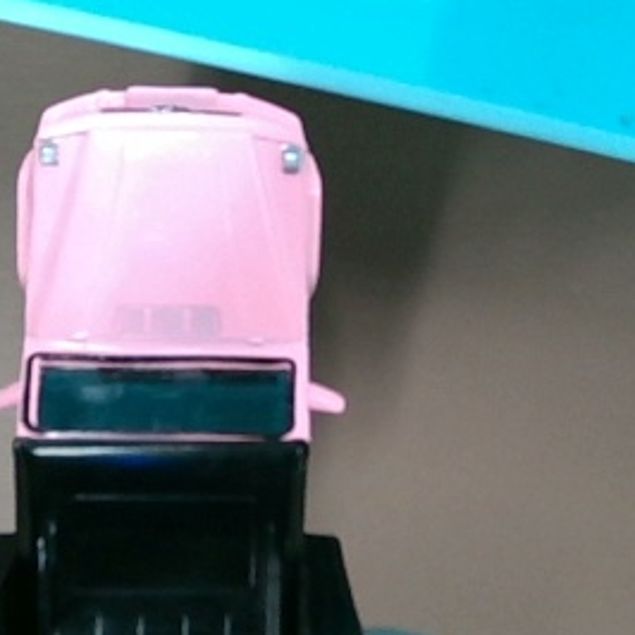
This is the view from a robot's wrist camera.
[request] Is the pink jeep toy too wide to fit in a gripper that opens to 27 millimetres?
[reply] Yes
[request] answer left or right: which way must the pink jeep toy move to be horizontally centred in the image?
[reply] Right
